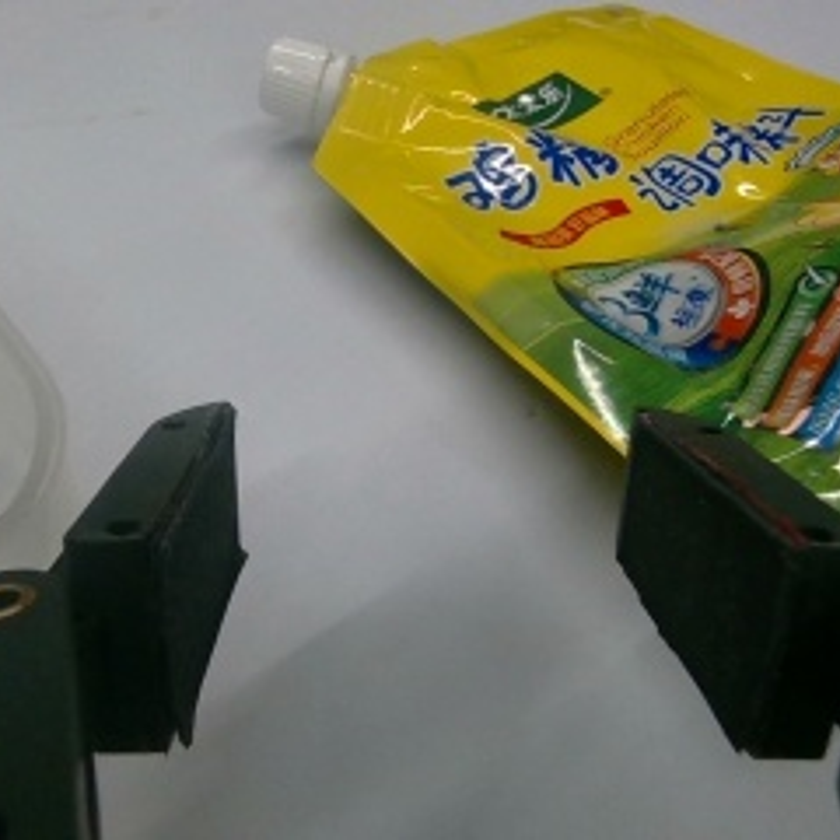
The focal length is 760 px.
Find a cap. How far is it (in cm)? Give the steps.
Position in the image: (302, 85)
Endpoints: (284, 121), (316, 47)
Size in the image = √((316 − 284)² + (121 − 47)²) = 81 px
True size ≈ 2.0 cm
Distance from the camera = focal length × true size / size in the image = 760 × 2.0 / 81 = 18.8 cm
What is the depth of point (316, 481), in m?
0.14
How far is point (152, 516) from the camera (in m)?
0.07
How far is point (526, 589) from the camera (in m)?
0.12
